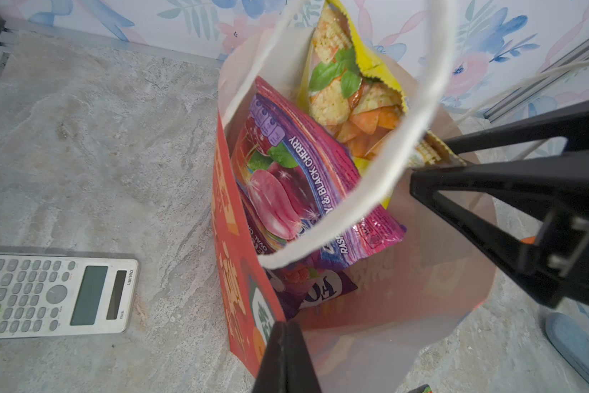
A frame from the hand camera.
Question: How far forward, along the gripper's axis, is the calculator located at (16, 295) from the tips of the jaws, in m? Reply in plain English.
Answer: The forward distance from the fingertips along the approach axis to the calculator located at (16, 295) is 0.127 meters.

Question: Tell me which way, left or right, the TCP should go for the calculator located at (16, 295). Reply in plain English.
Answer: To grasp the calculator located at (16, 295), the jaws have to slide left.

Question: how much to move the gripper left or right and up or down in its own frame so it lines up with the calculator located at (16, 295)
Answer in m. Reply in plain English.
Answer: To center the calculator located at (16, 295) on the tool axis, the gripper moves 0.288 meters left and 0.115 meters down.

